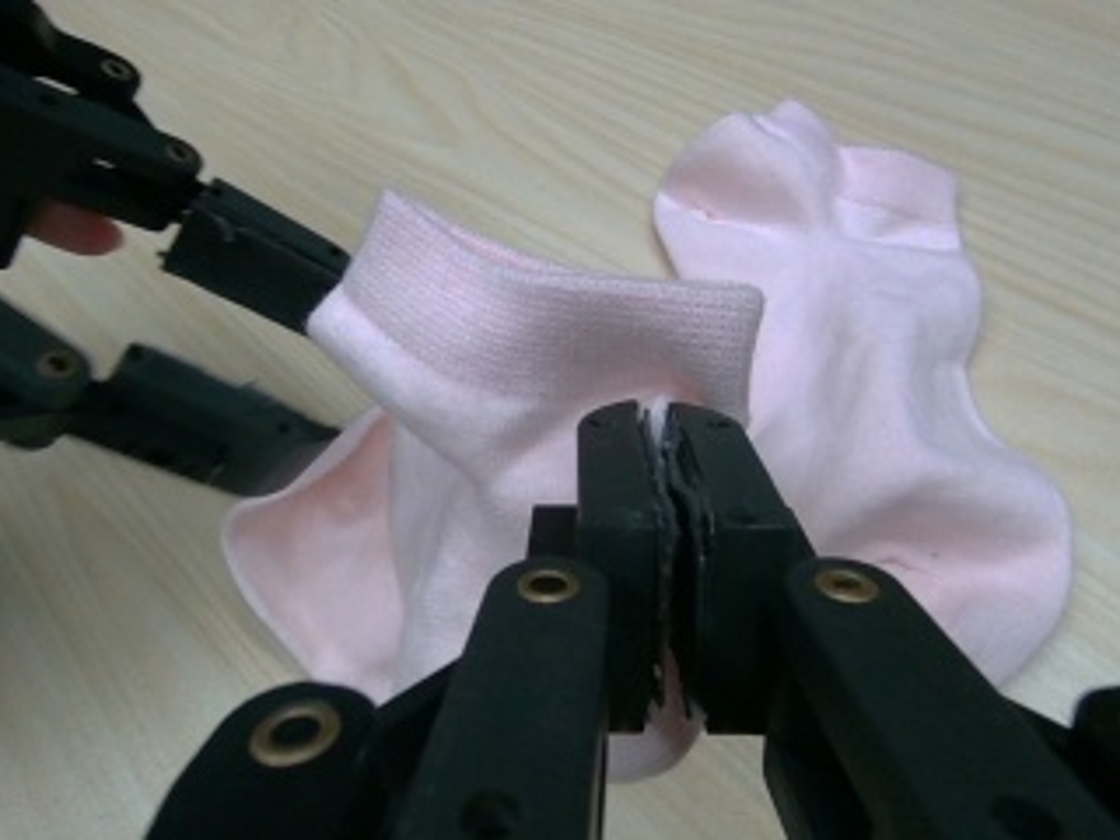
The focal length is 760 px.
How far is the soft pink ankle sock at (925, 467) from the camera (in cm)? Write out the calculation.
Real size ≈ 16.5 cm
Endpoints: (765, 116), (1016, 667)
Size in the image = √((1016 - 765)² + (667 - 116)²) = 605 px
Distance from the camera = focal length · real size / size in the image = 760 · 16.5 / 605 = 20.7 cm
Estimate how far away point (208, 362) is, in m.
0.236
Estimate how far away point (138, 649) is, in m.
0.191
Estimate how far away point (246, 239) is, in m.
0.163
